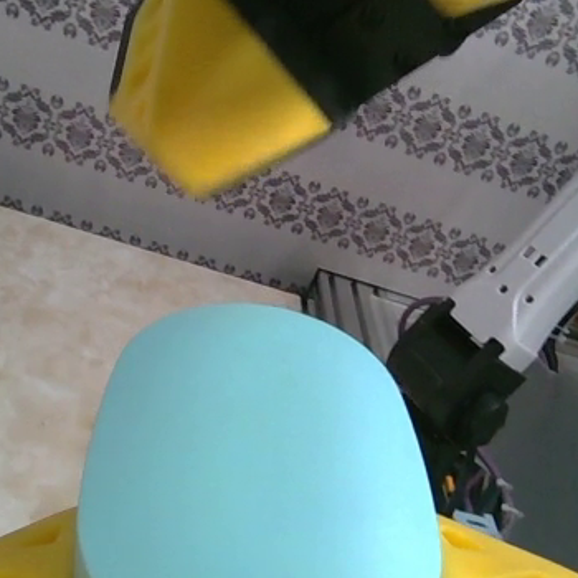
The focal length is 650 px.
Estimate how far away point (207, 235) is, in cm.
77.9
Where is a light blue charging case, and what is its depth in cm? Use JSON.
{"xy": [260, 554], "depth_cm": 6.3}
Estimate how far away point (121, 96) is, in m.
0.152
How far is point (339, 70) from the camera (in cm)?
18.1
